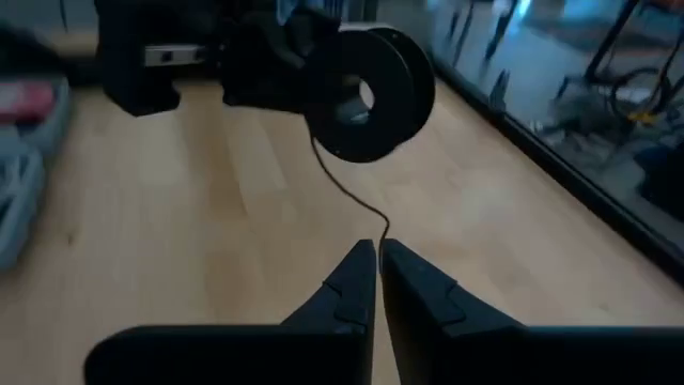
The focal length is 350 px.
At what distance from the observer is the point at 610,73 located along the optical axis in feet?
8.390

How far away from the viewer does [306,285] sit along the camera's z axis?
0.265 meters

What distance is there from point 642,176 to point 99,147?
7.696 ft

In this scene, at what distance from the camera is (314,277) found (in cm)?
27.1

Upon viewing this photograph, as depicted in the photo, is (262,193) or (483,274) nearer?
(483,274)

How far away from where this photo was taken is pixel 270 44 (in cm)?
20.4

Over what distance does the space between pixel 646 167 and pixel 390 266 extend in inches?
97.29

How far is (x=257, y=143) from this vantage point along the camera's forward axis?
381mm

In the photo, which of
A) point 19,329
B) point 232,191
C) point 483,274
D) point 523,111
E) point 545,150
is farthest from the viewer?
point 523,111

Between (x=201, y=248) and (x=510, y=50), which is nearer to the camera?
(x=201, y=248)

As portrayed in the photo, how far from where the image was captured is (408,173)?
0.377 metres

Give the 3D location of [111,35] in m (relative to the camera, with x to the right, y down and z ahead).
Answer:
(-0.107, -0.072, 0.157)

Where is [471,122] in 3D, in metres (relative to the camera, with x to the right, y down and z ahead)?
(0.170, -0.097, 0.472)

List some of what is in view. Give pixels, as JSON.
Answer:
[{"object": "cords", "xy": [346, 191]}]

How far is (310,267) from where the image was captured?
277mm

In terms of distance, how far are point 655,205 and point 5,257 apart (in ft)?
7.452

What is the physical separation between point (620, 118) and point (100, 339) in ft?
9.037

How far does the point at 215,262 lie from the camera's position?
0.269 metres
